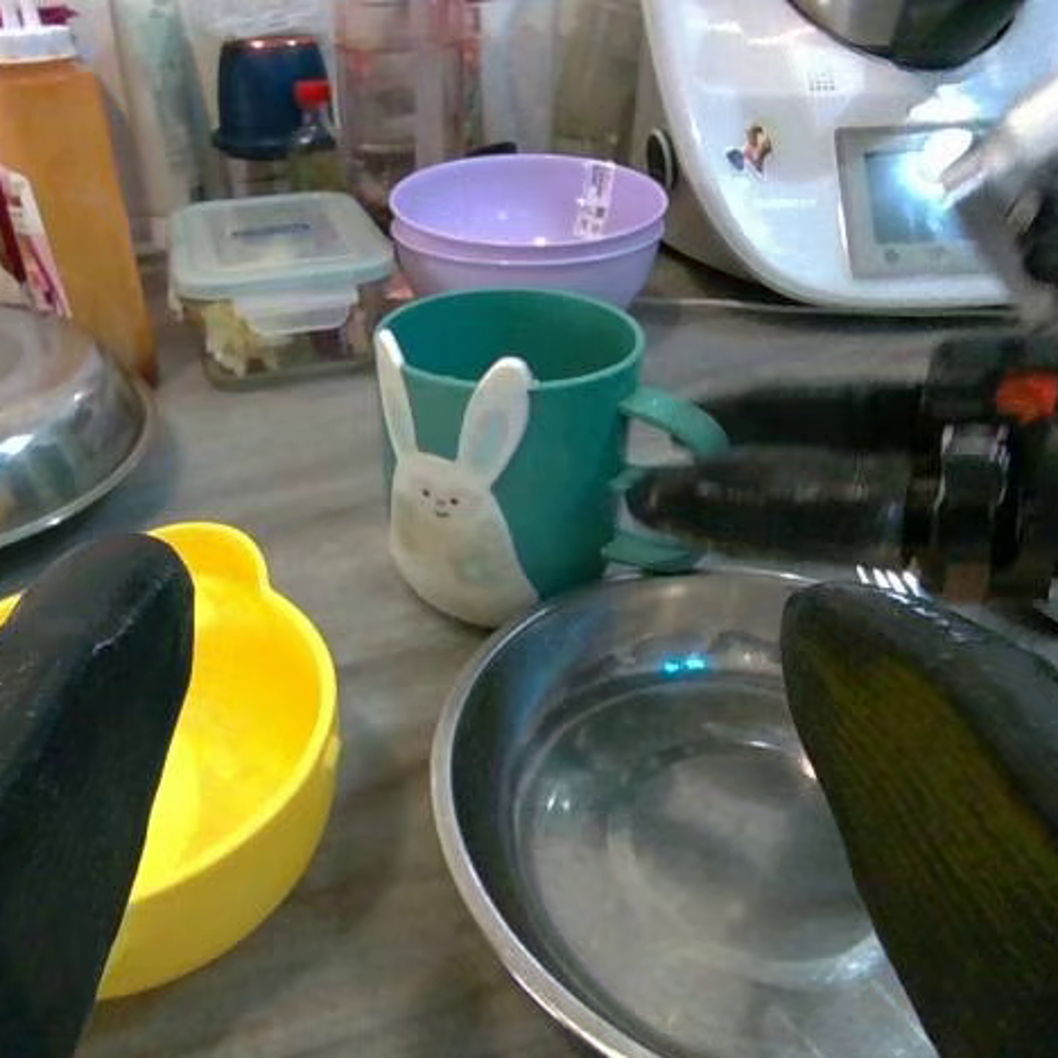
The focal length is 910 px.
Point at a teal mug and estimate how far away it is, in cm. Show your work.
Pixel: (512, 394)
Opposite edges: (386, 464), (724, 440)
Apparent size = √((724 − 386)² + (464 − 440)²) = 339 px
Actual size ≈ 9.8 cm
Depth = focal length × actual size ÷ apparent size = 910 × 9.8 ÷ 339 = 26.3 cm
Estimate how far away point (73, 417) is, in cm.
35.4
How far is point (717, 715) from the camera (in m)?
0.26
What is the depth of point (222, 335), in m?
0.45
